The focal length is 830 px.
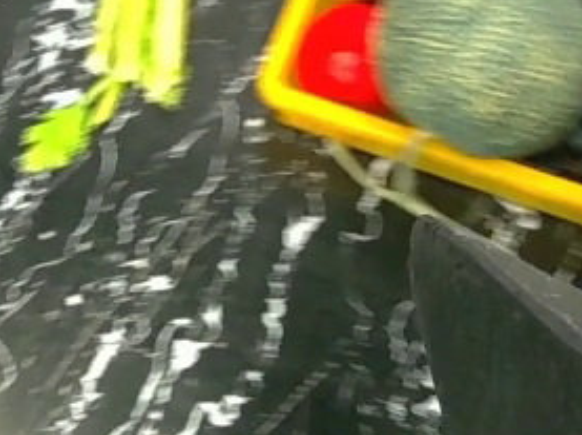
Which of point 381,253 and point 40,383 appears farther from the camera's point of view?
point 381,253

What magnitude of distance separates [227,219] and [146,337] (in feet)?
0.310

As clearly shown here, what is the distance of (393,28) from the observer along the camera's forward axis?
45.1 centimetres

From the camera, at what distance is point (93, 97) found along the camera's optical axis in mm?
573

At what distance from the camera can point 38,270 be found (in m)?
0.536

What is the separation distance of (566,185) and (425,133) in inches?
3.67

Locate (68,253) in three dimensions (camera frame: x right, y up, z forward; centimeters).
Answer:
(-14.9, -2.4, 54.1)

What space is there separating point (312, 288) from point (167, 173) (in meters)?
0.125

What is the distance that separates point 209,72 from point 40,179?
0.143 m

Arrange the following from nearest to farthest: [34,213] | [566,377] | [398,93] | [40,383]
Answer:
[566,377], [398,93], [40,383], [34,213]

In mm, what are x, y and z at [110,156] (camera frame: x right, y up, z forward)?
(-126, 42, 564)

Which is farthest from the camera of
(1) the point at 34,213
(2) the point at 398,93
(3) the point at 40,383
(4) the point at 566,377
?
(1) the point at 34,213

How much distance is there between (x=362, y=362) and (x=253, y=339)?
0.069m

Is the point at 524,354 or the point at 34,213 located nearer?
the point at 524,354

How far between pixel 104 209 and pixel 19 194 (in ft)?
0.196

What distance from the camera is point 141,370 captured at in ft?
1.710

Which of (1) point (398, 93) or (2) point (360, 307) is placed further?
(2) point (360, 307)

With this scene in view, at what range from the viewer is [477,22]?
0.421 metres

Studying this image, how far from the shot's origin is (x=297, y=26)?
21.09 inches

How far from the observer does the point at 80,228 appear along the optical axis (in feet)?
1.793

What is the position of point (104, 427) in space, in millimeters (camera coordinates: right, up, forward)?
(-115, -128, 509)

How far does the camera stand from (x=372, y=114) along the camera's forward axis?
20.95 inches

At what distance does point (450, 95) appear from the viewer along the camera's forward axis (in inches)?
17.08
